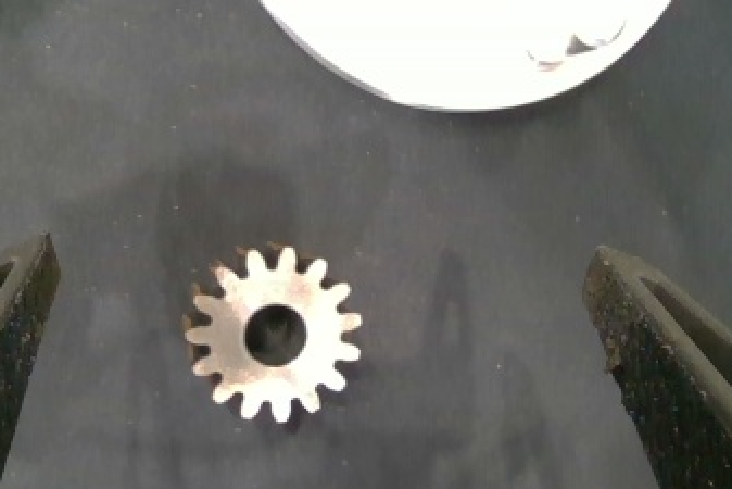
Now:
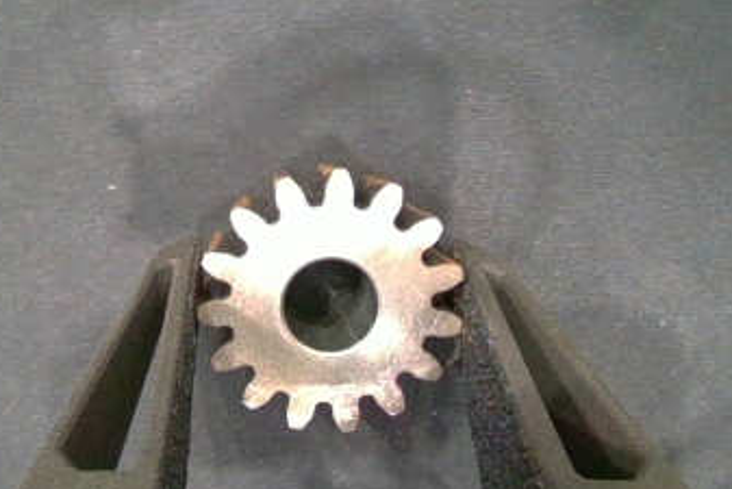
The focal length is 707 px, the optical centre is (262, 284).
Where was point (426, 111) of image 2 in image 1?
[361, 201]
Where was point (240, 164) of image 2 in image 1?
[232, 216]
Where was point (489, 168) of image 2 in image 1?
[397, 245]
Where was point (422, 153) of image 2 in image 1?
[355, 228]
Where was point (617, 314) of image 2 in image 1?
[470, 356]
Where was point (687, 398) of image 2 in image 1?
[510, 422]
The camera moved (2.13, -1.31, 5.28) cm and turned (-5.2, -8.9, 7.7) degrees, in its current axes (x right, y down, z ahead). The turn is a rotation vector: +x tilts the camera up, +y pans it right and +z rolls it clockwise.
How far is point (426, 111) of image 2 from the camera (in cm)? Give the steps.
In image 1: (361, 201)
Lens distortion: small
Without the rotation = (361, 201) rotated by (5.2, 8.9, -7.7) degrees = (461, 110)
Disparity in x = 461 - 426 = 35 px
Pixels from centre = 461 - 262 = 199 px
Depth = (focal length · move right - pixels from centre · move ahead) / disparity = (707 · 2.13 - 199 · 5.28) / 35 = (1505.91 - 1050.72) / 35 = 455.19 / 35 = 13.0 cm
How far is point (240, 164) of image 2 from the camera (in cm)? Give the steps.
In image 1: (232, 216)
Lens distortion: small
Without the rotation = (232, 216) rotated by (5.2, 8.9, -7.7) degrees = (329, 147)
Disparity in x = 329 - 240 = 89 px
Pixels from centre = 329 - 262 = 67 px
Depth = (focal length · move right - pixels from centre · move ahead) / disparity = (707 · 2.13 - 67 · 5.28) / 89 = (1505.91 - 353.76) / 89 = 1152.15 / 89 = 12.9 cm
